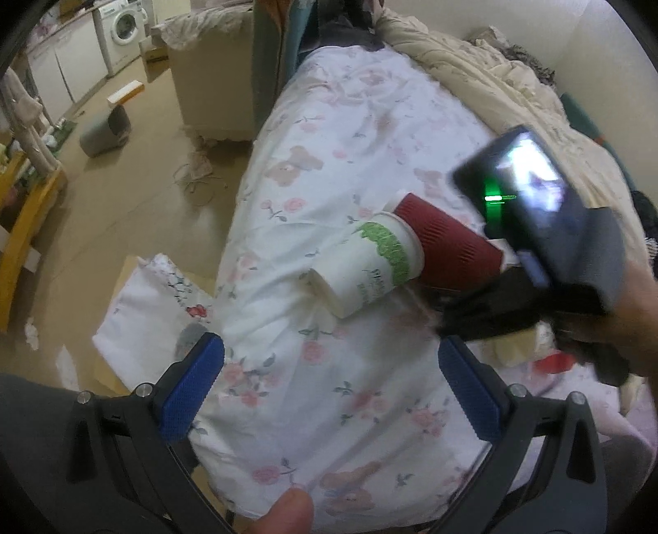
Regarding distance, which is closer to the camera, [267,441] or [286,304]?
[267,441]

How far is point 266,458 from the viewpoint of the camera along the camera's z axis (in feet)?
0.47

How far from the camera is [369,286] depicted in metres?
0.20

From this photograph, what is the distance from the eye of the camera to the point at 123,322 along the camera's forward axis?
44.8 centimetres

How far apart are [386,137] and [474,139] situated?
0.827 feet

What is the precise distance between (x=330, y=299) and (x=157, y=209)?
2.778 feet

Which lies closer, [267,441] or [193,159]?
[267,441]

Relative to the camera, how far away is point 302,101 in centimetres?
33.6

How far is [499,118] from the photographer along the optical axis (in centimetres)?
43.6

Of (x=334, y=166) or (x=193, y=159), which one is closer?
(x=334, y=166)

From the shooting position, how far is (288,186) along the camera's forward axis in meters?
0.26

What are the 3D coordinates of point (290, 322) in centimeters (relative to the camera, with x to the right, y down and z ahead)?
(-3.3, 4.8, 20.2)

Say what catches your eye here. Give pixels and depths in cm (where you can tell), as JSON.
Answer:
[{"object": "cream duvet", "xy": [494, 86], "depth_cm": 45.8}, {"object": "floor", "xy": [103, 206]}, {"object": "phone screen", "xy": [531, 214], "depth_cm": 9.1}, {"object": "white cup", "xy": [366, 267], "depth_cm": 19.4}, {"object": "red cup", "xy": [448, 251], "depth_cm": 21.3}]

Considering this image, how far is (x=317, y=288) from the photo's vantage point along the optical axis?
21.6cm

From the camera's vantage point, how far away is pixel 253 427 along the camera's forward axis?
150mm

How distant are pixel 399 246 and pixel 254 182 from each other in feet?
0.62

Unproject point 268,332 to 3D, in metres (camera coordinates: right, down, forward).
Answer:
(-0.049, 0.054, 0.191)

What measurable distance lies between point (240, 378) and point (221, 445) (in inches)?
2.29
